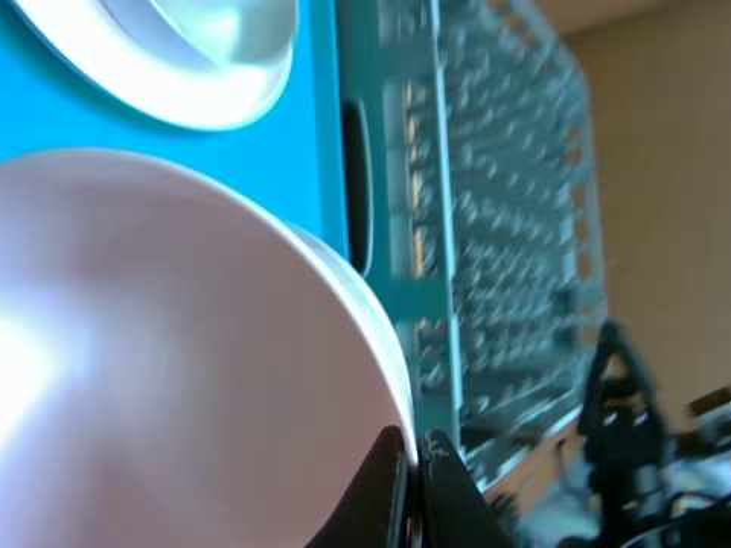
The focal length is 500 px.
- What depth does the camera see the point at [128, 513] at, in centimeters? Leave out the unit.
= 13
- What depth does the camera see the point at [678, 364] at, in centimeters? Leave out the unit.
= 88
- What depth does the camera see the point at [376, 515] at, in centimeters? Leave out the unit.
= 6
